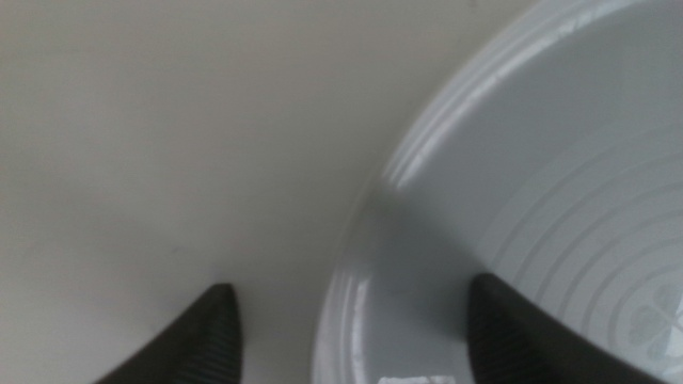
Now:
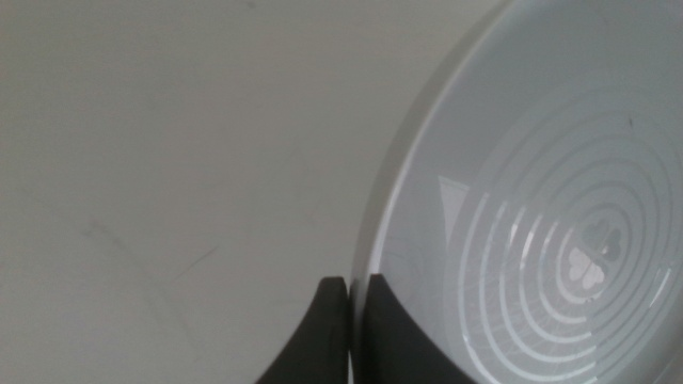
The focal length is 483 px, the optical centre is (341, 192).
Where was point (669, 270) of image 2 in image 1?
out of view
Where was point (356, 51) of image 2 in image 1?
out of view
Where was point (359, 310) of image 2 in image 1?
on the gripper
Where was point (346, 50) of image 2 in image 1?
out of view
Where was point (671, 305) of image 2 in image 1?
out of view
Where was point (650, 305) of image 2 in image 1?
out of view
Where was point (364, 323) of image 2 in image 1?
on the gripper
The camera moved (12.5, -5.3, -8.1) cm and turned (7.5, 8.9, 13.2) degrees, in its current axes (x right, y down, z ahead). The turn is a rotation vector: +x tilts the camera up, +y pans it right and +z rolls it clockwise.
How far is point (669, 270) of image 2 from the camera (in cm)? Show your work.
In image 1: out of view, so can't triangulate
Depth by eye ~ 17.8 cm
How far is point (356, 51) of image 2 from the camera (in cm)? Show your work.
In image 1: out of view, so can't triangulate
Depth by eye ~ 20.8 cm
